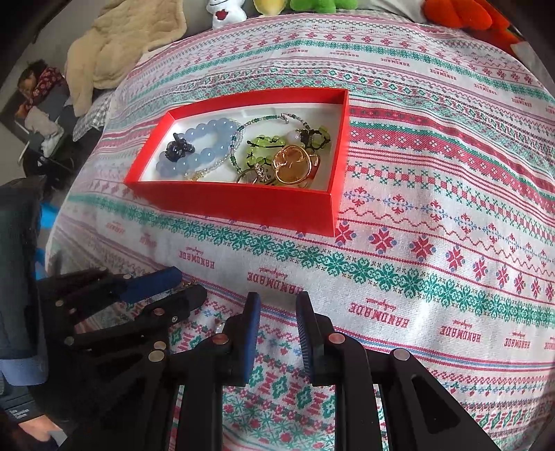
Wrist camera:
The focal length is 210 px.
### Does point (216, 284) or point (340, 318) sit farther from the camera?
Point (216, 284)

### What's the camera depth reading for the patterned cloth at (433, 215)?
4.7 in

### What is the depth value of point (220, 266)?
6.1 in

### Measure the patterned cloth at (433, 215) to point (252, 248), straight line.
5.2 in

### distance from point (192, 145) to point (340, 318)?
6.9 in

### So how far away from us is point (252, 248) in this picture?
5.8 in

### Please tell me the depth of point (192, 145) as seen from the camera.
6.3 in

### Looking at this photo, is point (330, 281) farther from the camera than point (208, 206)? True or false?
False

